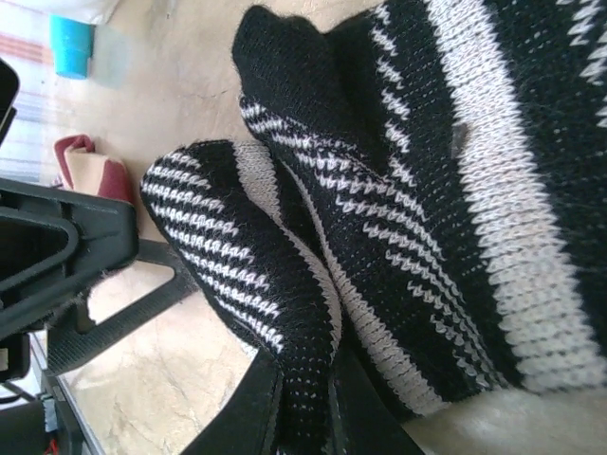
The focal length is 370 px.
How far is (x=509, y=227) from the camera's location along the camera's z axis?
6.9cm

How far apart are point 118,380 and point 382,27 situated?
0.282m

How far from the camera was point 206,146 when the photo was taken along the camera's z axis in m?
0.095

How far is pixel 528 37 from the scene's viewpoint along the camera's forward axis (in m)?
0.068

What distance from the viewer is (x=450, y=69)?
7.7 cm

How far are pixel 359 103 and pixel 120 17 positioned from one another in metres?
0.267

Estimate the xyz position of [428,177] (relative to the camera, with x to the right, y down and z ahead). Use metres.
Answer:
(0.027, -0.010, 0.080)

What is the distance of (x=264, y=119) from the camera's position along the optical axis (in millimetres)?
93

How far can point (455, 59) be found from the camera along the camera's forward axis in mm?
76

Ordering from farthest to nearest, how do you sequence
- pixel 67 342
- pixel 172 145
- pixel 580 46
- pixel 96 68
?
1. pixel 96 68
2. pixel 172 145
3. pixel 67 342
4. pixel 580 46

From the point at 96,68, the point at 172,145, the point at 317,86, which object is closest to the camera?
the point at 317,86

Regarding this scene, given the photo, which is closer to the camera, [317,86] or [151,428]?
[317,86]

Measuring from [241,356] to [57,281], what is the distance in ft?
0.240

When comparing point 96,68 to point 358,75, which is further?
point 96,68

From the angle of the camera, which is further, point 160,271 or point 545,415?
point 160,271

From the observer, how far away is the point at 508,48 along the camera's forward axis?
70 millimetres

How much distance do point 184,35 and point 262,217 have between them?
147mm

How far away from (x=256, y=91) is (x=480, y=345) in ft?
0.245

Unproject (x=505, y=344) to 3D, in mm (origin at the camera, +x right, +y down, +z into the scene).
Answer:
(38, 22, 70)

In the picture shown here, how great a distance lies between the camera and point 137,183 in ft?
0.786

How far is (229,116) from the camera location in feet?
0.506

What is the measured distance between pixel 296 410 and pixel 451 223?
0.157ft

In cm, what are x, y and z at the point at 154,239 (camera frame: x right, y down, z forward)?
(-8.4, 0.8, 21.4)
